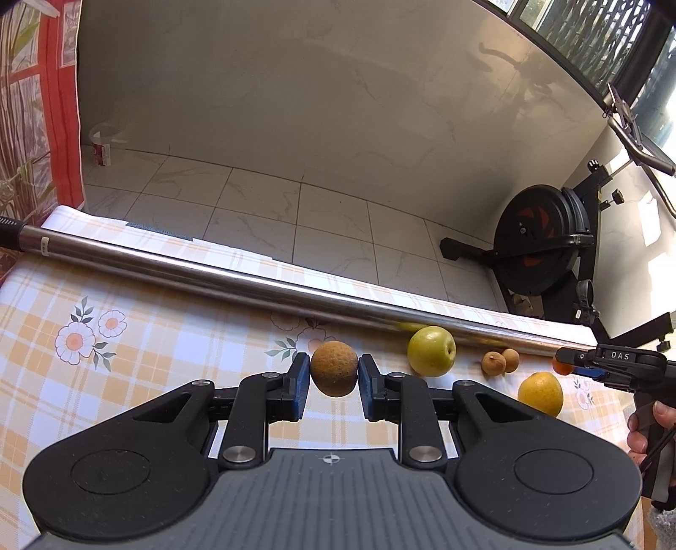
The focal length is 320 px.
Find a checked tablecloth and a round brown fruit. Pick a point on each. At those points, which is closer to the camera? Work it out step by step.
Checked tablecloth: at (148, 381), depth ≈ 20.1 cm
Round brown fruit: at (333, 367), depth ≈ 13.5 cm
Depths: 13.5 < 20.1
Closer: round brown fruit
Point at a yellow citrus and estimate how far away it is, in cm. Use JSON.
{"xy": [540, 394], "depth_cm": 27.2}
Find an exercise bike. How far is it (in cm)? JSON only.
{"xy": [544, 246], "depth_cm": 99.4}
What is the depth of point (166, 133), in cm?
104.6
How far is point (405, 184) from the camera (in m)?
1.29
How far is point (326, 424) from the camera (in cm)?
23.2
